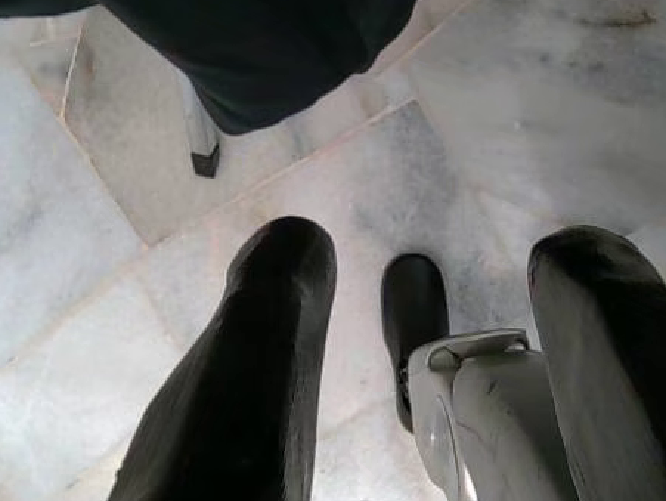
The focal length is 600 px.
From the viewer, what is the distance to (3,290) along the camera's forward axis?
0.69 metres

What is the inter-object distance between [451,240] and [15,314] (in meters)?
0.48

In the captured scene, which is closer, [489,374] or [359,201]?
[489,374]

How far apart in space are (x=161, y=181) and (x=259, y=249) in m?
0.60

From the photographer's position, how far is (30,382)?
2.263 ft

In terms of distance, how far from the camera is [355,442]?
67.0 cm

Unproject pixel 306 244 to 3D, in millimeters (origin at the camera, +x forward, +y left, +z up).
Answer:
(97, 4, 1)

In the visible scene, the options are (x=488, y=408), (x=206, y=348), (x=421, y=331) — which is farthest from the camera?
(x=421, y=331)

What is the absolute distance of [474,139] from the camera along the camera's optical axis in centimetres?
64.1

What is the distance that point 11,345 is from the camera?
27.14 inches

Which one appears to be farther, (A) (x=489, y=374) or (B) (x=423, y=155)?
(B) (x=423, y=155)

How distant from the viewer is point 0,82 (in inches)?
26.37

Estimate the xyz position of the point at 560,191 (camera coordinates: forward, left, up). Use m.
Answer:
(0.638, -0.250, 0.065)

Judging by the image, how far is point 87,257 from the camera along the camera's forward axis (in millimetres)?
677

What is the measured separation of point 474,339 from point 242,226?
367 millimetres

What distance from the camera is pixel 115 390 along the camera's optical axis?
0.68 meters

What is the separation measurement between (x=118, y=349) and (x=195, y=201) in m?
0.18

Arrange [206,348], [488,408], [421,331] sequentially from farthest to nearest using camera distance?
[421,331]
[488,408]
[206,348]

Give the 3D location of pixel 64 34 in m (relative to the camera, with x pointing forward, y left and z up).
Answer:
(0.661, 0.287, 0.232)

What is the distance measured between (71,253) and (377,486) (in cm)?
42.0

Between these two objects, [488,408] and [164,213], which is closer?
[488,408]

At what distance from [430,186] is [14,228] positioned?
454 millimetres

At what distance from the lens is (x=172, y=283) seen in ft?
2.21
